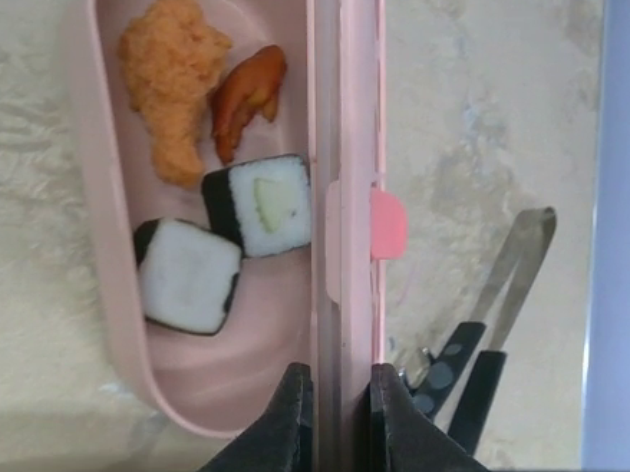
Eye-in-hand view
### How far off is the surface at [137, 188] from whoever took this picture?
25.4 cm

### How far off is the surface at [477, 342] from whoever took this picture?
34.8 cm

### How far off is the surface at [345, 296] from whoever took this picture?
11.8 cm

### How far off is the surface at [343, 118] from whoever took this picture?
11.5 cm

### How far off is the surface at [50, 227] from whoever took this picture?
24.2 cm

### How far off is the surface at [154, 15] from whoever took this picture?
23.5 cm

